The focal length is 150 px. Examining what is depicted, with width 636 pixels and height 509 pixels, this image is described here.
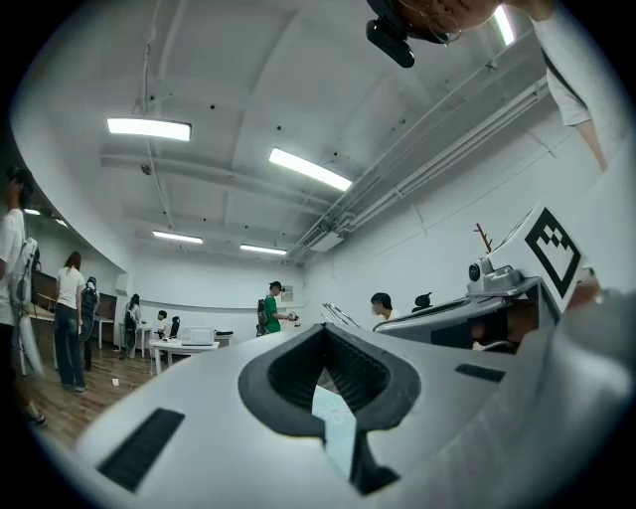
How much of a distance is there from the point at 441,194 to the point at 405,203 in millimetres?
721

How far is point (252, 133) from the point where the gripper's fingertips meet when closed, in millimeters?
2830

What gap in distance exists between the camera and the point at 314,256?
520.0cm

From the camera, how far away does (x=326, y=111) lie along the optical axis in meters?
1.771

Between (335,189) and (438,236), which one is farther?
(335,189)

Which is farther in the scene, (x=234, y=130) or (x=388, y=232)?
(x=388, y=232)

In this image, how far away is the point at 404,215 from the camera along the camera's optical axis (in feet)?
8.969

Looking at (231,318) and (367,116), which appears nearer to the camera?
(367,116)

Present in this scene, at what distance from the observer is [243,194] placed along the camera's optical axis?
284.3 centimetres

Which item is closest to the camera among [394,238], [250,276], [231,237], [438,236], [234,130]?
[234,130]

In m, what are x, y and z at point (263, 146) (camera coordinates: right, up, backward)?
(-0.946, 1.763, -2.126)

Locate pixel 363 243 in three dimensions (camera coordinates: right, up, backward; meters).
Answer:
(1.032, 0.212, -3.538)

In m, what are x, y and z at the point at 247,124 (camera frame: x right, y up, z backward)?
(-1.100, 1.934, -1.745)

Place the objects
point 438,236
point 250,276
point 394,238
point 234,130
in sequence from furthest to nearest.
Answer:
point 250,276 > point 394,238 > point 438,236 > point 234,130

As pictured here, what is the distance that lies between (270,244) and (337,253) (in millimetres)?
1933

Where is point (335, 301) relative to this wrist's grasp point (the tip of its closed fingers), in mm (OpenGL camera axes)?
(403, -1316, -3874)

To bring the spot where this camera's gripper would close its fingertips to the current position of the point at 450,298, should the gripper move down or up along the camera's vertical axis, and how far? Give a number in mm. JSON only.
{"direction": "down", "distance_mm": 680}

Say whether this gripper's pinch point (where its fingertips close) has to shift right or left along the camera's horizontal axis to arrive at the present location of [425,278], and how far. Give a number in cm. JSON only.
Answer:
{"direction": "right", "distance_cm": 180.1}

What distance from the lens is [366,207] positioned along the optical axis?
332.2 centimetres

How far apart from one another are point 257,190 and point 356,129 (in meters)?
2.100

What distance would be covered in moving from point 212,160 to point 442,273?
437.9cm

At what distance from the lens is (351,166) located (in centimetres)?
270.5

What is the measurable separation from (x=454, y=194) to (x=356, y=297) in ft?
9.573

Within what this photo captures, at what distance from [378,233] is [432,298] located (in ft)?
5.709

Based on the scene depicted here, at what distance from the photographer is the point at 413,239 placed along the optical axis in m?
2.535

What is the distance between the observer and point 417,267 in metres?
2.398

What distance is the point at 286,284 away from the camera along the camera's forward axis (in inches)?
197.83
